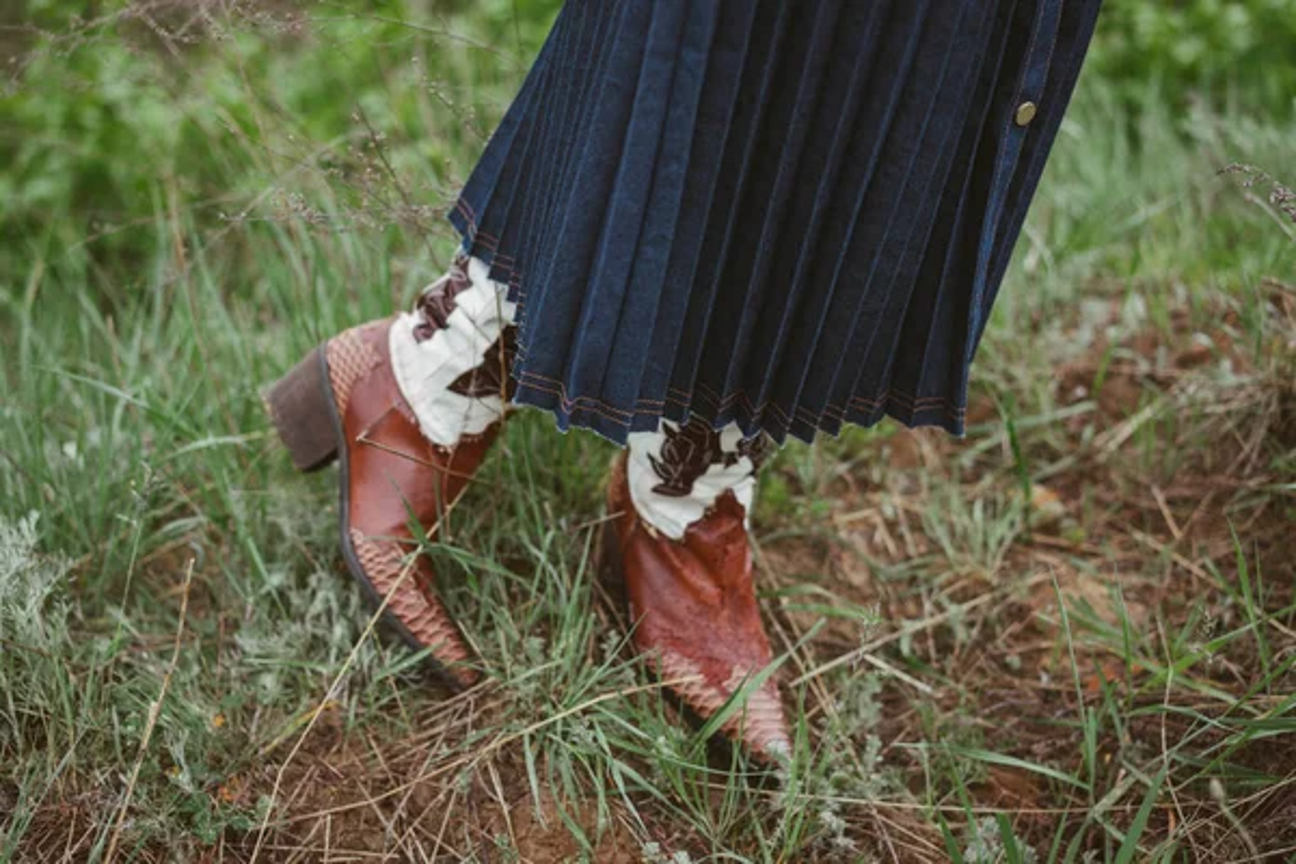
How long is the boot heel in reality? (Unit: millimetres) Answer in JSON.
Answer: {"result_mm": 76}
